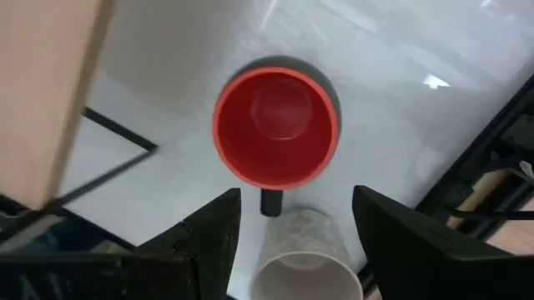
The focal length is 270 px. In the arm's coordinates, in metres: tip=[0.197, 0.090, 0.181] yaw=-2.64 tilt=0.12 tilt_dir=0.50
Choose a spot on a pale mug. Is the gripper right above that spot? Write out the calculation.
Pale mug: pixel (304, 262)
Spot straight below the gripper: (300, 108)
Gap right in the image ≈ 0.014 m
Gap up in the image ≈ -0.174 m
Image right, in the arm's axes = (cos(yaw), sin(yaw)) = (cos(-2.64), sin(-2.64)) = (-0.877, -0.481)
Image up, in the arm's axes = (-sin(yaw), cos(yaw)) = (0.481, -0.877)
Move = gap right × image right + gap up × image up = 0.014 × (-0.877, -0.481) + (-0.174) × (0.481, -0.877) = (-0.096, 0.146) m
New position = tip + move = (0.197, 0.090) + (-0.096, 0.146) = (0.101, 0.236) m
Distance to move = √((-0.096)² + 0.146²) = 0.175 m
Lined up (within 0.02 m)? 0.175 ≥ 0.02, so no
